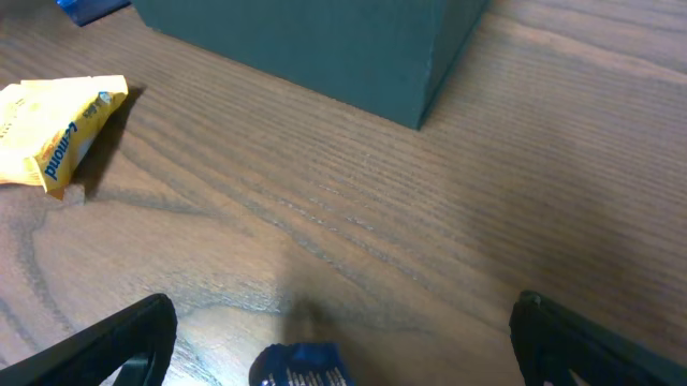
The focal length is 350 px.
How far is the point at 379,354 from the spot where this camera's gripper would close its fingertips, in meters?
0.053

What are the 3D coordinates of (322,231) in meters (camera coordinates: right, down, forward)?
(-0.008, 0.018, 0.163)

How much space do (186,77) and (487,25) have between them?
194 mm

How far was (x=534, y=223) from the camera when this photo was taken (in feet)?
0.518

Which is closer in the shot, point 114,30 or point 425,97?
point 425,97

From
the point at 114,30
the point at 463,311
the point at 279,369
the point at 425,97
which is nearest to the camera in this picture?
the point at 279,369

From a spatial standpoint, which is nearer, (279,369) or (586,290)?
(279,369)

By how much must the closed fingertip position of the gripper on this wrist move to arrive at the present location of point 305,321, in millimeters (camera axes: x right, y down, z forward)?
(-14, 19, 49)

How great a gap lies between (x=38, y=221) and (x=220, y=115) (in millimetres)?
106

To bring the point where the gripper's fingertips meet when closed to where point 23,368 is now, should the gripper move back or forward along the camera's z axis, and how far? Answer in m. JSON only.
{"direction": "back", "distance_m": 0.036}

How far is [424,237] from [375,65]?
82mm

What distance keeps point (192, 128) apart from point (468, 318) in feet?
0.560

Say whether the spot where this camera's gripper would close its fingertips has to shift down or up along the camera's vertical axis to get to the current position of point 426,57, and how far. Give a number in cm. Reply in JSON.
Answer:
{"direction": "up", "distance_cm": 8.9}

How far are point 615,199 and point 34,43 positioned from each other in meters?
0.366

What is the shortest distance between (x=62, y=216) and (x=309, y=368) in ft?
0.491

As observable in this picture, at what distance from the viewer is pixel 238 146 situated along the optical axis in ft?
0.618

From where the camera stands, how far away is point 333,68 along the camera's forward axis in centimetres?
17.6

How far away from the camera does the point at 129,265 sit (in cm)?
16.0

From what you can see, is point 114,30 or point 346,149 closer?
point 346,149

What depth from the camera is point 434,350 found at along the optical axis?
0.136 m

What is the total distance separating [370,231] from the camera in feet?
0.529

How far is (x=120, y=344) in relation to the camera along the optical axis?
7.3cm

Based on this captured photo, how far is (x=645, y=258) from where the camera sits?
14.7 centimetres

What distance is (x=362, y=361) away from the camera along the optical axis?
0.136 metres

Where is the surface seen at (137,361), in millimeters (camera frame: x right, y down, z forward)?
(-49, 41, 84)

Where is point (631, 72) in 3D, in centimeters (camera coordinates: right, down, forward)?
(16.6, -6.8, 19.6)

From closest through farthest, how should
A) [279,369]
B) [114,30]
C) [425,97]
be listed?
[279,369] → [425,97] → [114,30]
